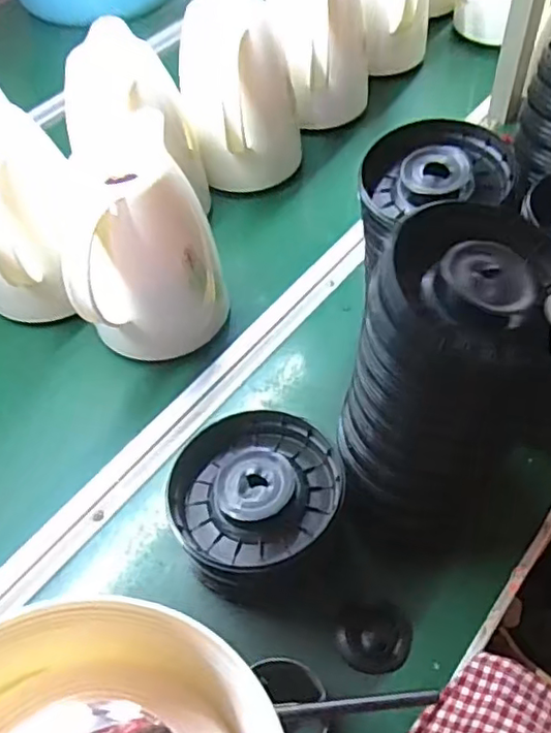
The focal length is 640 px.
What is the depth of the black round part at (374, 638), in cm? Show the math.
Edge pixels: (334, 638), (413, 638)
Actual size ≈ 6.6 cm
Size in pixels = 413 - 334 = 79 px
Distance = focal length × actual size / size in pixels = 640 × 6.6 / 79 = 53.5 cm
